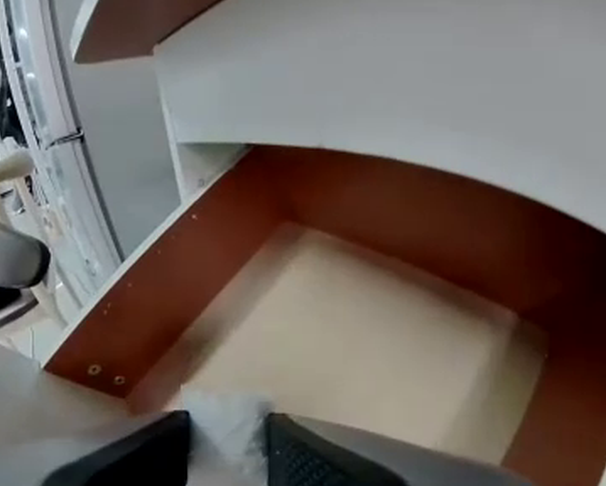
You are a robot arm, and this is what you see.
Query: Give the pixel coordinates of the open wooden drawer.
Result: (370, 319)
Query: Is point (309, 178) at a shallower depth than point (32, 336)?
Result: yes
